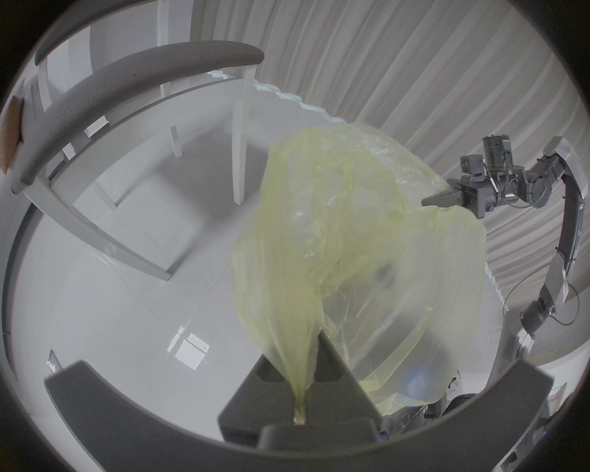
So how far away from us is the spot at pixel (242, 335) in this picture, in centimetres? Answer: I'd say 38.3 centimetres.
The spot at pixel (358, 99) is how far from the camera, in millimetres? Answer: Looks like 867 millimetres.
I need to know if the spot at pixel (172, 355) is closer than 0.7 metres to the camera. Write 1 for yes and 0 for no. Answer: 1
